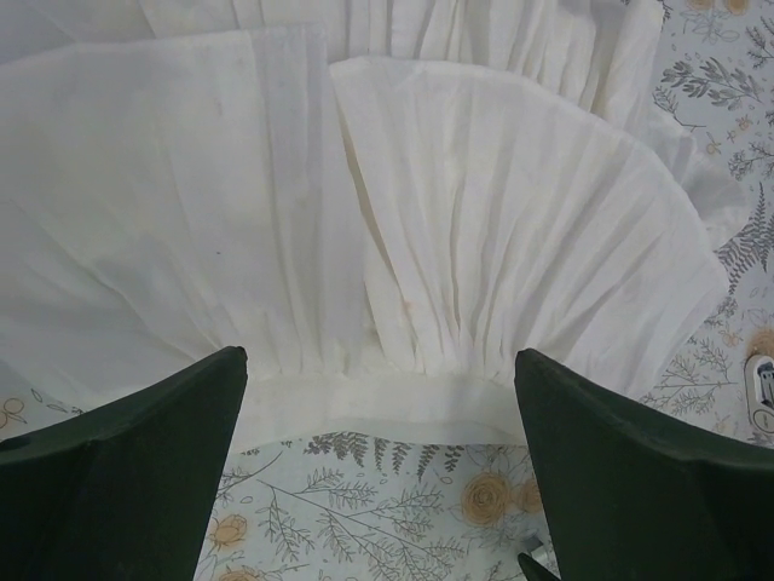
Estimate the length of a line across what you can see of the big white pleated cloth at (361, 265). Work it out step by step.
Real size ≈ 20.9 cm
Opposite edges: (357, 58), (365, 431)
Size in the image = √((365 − 357)² + (431 − 58)²) = 373 px
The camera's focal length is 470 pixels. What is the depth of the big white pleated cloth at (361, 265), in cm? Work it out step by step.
Depth = focal length × real size / size in the image = 470 × 20.9 / 373 = 26.3 cm
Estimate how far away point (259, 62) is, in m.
0.234
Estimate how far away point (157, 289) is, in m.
0.240
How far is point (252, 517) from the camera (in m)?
0.285
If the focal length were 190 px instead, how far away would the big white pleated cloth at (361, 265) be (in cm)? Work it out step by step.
Depth = focal length × real size / size in the image = 190 × 20.9 / 373 = 10.6 cm
